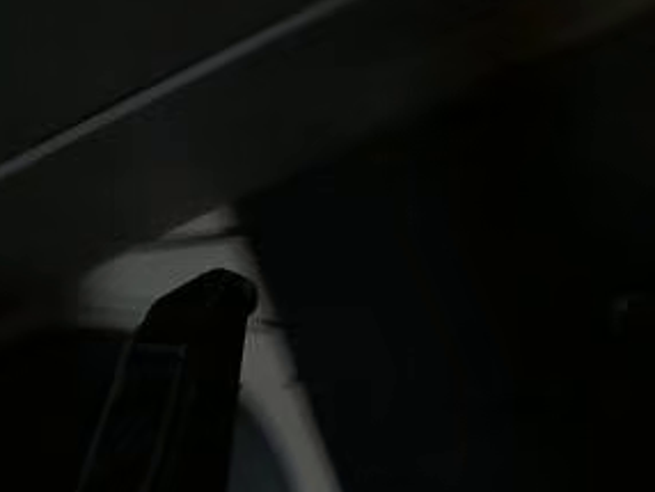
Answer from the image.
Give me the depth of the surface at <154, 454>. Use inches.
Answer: 3.2 inches.
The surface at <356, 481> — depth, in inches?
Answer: 27.1 inches.
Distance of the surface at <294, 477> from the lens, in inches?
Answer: 27.1 inches.
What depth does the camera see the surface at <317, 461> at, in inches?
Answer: 27.2 inches.
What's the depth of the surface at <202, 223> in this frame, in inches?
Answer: 27.6 inches.
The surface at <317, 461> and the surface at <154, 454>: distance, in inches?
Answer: 24.6 inches.
